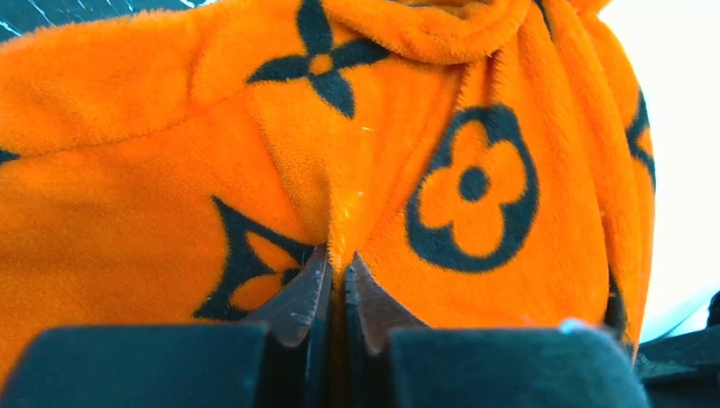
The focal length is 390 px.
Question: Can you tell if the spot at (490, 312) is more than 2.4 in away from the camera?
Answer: yes

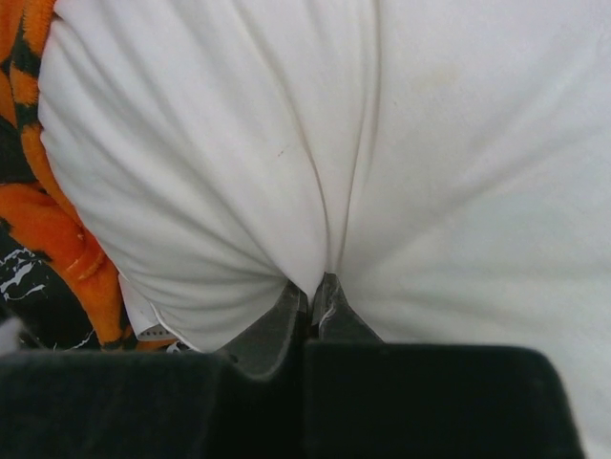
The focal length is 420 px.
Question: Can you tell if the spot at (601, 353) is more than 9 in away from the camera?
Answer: no

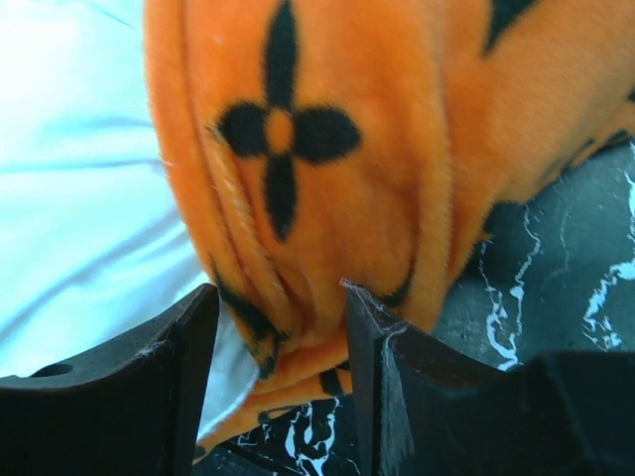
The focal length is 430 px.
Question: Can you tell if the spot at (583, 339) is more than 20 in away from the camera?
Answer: no

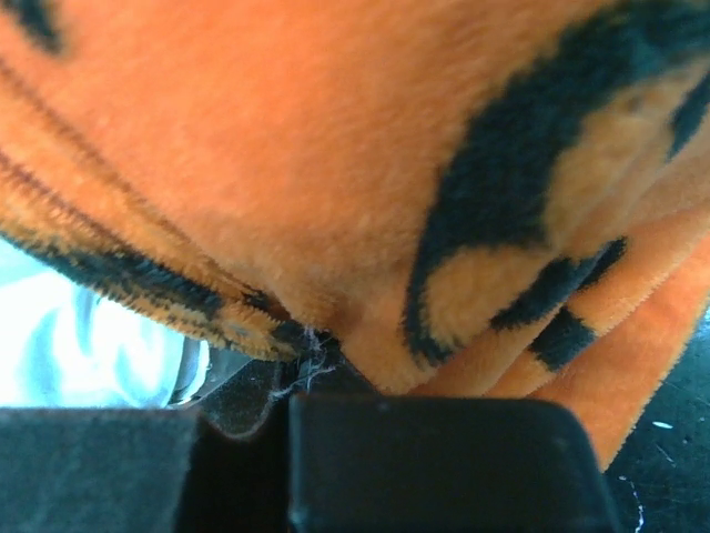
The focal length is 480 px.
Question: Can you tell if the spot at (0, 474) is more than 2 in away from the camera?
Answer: no

